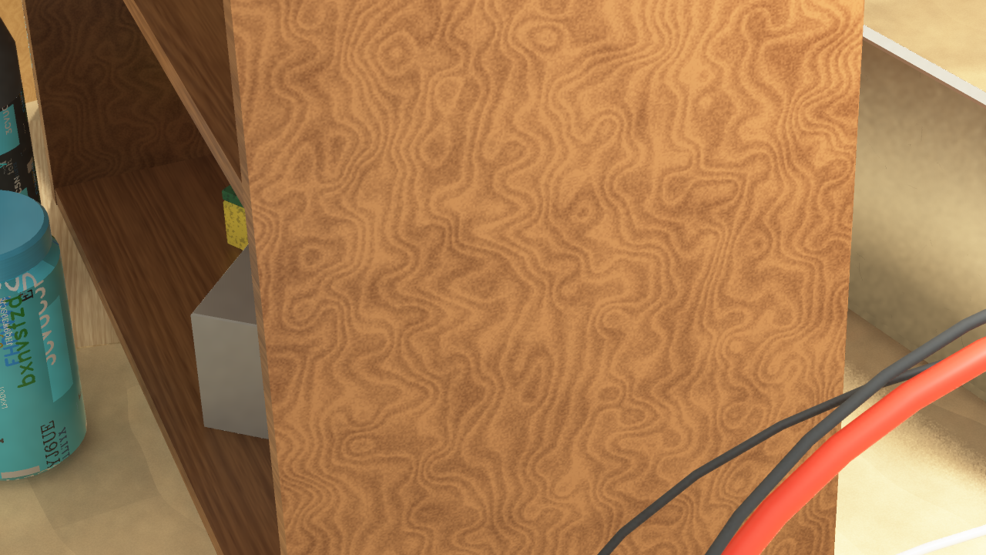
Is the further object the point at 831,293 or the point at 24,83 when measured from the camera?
the point at 24,83

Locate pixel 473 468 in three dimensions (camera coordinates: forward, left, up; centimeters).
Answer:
(97.3, 0.8, -7.6)

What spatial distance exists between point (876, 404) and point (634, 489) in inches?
10.83

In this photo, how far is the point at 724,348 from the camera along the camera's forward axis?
989mm

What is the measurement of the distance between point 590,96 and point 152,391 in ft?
1.316

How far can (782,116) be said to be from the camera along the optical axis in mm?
940

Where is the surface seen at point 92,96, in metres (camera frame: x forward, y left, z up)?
(1.371, 0.224, 0.101)

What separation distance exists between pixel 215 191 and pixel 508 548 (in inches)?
17.52

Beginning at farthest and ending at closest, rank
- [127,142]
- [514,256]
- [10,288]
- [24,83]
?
1. [24,83]
2. [127,142]
3. [10,288]
4. [514,256]

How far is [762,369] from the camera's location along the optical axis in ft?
3.290

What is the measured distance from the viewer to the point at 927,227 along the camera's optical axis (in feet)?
3.815

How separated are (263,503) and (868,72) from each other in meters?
0.345

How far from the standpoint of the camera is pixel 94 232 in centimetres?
135.1

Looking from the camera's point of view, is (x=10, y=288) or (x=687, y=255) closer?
(x=687, y=255)

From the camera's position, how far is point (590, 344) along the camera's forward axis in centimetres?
96.3

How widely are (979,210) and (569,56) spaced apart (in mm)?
299

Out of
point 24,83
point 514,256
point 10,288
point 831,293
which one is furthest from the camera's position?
point 24,83

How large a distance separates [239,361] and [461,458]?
0.743 ft

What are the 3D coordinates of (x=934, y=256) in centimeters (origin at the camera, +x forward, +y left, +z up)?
(117.2, -21.2, 1.0)

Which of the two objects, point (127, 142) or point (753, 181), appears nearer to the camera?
point (753, 181)

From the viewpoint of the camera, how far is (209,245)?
1336mm

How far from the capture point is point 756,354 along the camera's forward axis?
3.272 ft

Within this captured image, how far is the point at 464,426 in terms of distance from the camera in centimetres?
96.0
